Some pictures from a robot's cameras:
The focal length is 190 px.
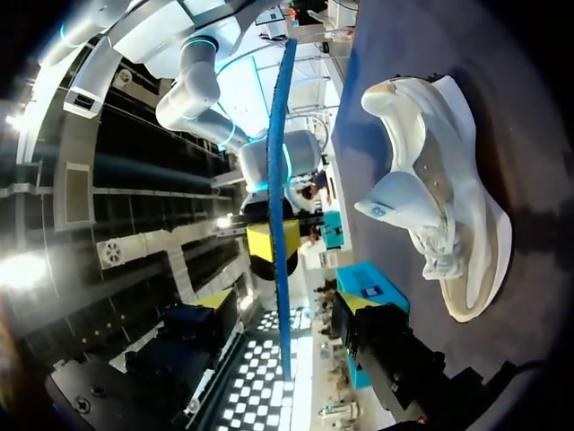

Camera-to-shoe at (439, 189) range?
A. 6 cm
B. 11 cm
B. 11 cm
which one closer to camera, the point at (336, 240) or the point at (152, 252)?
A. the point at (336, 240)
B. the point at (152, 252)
A. the point at (336, 240)
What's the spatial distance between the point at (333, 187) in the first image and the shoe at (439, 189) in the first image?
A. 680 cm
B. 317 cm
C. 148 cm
C. 148 cm
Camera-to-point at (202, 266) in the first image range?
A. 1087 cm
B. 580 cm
B. 580 cm
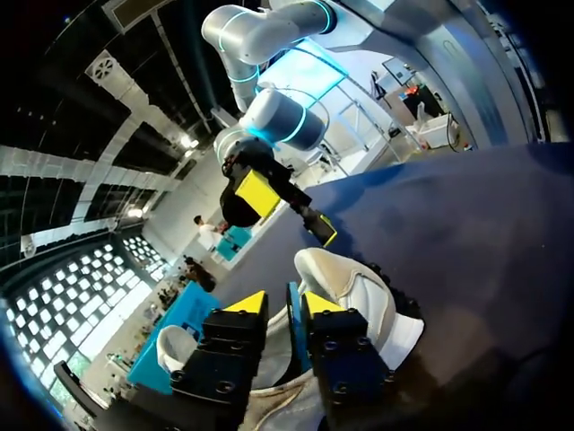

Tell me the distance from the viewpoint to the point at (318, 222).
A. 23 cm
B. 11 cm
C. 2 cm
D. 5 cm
A. 23 cm
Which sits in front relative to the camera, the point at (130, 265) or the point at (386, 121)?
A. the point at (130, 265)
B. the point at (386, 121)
B. the point at (386, 121)
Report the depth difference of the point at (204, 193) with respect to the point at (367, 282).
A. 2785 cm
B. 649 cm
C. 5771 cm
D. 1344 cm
B. 649 cm
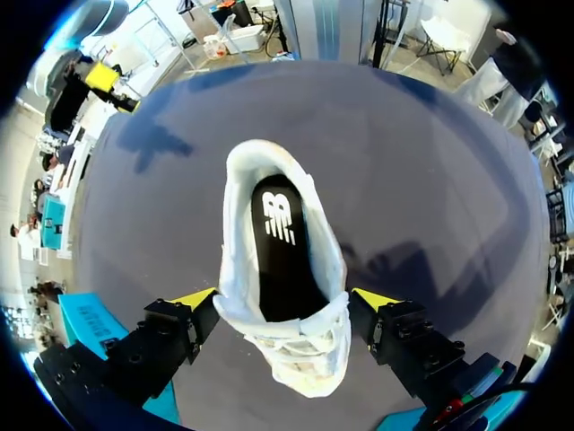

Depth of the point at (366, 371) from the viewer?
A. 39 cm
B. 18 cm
B. 18 cm
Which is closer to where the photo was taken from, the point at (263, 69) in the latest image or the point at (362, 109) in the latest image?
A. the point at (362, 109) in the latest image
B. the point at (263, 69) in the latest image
A. the point at (362, 109) in the latest image
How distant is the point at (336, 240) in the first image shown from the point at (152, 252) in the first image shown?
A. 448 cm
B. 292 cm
A. 448 cm
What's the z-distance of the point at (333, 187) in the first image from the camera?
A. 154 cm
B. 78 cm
A. 154 cm
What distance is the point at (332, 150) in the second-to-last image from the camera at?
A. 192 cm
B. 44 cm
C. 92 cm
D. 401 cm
D. 401 cm
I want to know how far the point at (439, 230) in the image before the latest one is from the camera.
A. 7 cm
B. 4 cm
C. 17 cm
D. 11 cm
C. 17 cm
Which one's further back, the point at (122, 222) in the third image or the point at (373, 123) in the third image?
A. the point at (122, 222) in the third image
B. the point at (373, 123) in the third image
A. the point at (122, 222) in the third image
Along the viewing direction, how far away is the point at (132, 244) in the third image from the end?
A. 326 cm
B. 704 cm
A. 326 cm
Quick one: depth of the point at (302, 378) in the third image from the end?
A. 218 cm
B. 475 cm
B. 475 cm
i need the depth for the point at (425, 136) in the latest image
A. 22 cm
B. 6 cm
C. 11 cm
A. 22 cm
